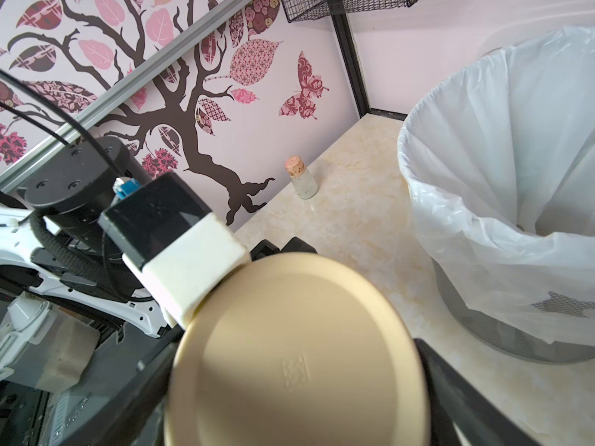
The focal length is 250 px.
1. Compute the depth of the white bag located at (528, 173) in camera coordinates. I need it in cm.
33.9
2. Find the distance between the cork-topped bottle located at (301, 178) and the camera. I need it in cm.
68.1
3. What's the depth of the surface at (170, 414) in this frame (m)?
0.072
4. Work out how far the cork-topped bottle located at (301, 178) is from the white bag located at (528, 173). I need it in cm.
46.0
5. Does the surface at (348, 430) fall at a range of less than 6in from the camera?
Yes.
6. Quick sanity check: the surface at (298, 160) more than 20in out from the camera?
Yes.
